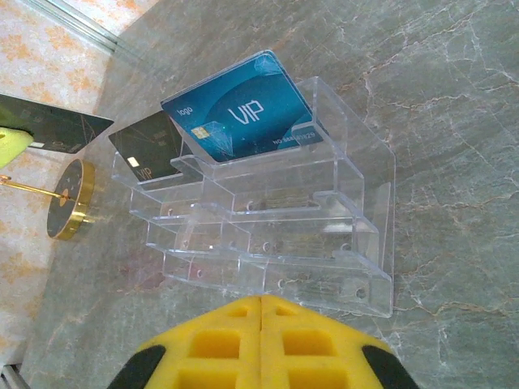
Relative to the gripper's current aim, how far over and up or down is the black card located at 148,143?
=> left by 8.4 centimetres; up by 0.3 centimetres
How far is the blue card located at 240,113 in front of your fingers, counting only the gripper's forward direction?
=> approx. 10.2 centimetres
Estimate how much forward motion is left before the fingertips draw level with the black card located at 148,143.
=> approx. 15.4 centimetres
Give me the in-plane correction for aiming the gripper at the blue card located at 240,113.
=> left by 1.2 centimetres; up by 3.6 centimetres
